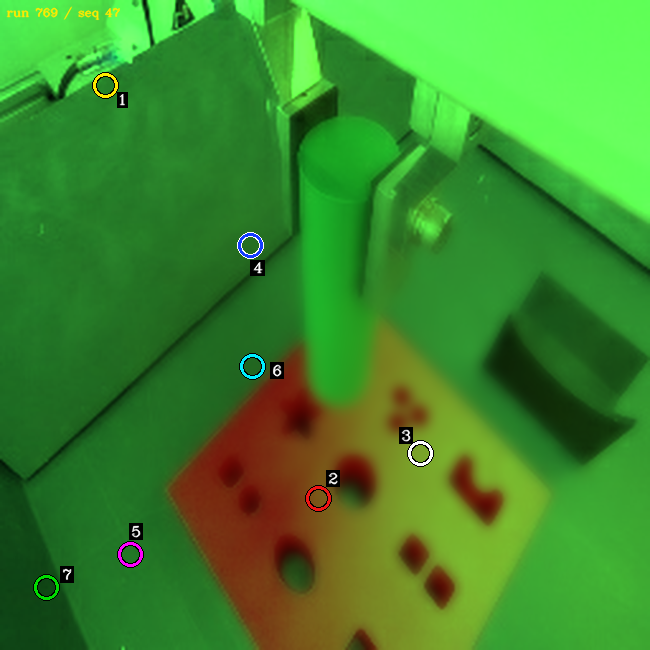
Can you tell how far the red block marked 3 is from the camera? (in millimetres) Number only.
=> 341
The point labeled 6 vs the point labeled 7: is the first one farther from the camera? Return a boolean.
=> True
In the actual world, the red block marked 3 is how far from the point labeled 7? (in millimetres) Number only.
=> 325
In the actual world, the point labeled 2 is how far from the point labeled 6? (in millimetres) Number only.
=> 148
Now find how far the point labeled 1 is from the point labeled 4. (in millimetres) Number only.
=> 186
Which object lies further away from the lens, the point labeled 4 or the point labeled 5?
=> point labeled 4
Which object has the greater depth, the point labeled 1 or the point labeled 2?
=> point labeled 1
